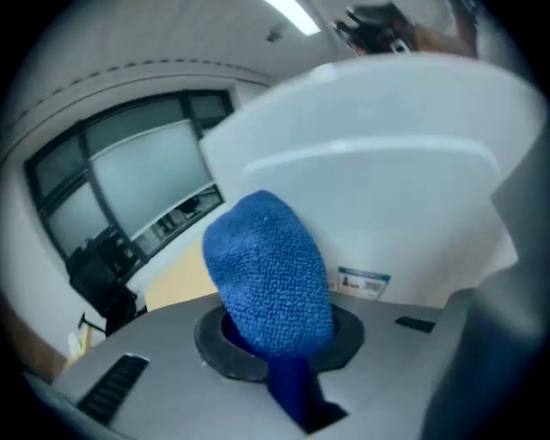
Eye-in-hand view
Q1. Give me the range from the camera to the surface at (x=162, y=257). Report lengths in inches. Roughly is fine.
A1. 57 in.

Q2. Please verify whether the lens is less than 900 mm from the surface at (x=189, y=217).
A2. No.

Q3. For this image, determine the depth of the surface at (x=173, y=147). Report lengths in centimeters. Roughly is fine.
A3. 159 cm.

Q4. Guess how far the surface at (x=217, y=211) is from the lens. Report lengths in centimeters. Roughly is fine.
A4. 225 cm.

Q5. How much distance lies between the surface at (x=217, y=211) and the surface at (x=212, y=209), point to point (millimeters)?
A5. 177 mm.

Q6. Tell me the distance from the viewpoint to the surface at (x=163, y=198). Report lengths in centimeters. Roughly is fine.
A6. 160 cm.

